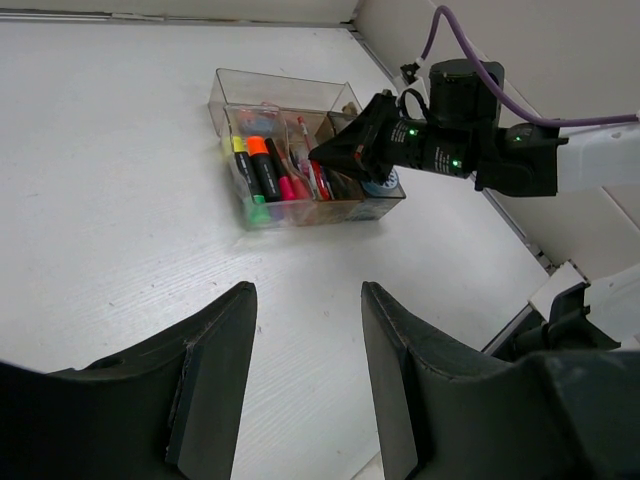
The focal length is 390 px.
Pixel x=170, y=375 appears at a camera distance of 7 cm.
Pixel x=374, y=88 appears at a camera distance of 81 cm.
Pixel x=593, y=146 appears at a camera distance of 35 cm.
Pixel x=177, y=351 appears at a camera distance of 8 cm.
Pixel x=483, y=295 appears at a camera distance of 63 cm.
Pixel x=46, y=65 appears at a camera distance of 50 cm.
